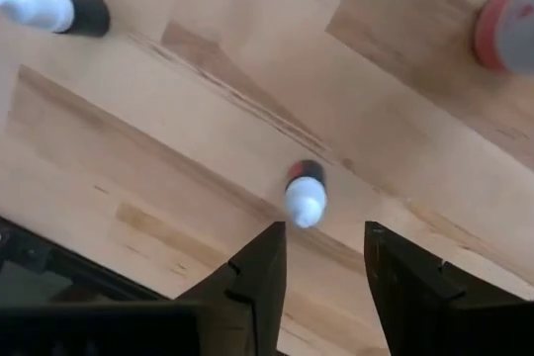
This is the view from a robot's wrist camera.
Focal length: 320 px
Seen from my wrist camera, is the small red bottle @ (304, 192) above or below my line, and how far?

Up 0.3 centimetres

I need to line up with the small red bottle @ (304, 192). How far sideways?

Left 0.8 centimetres

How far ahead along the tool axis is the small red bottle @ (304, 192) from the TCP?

2.9 centimetres

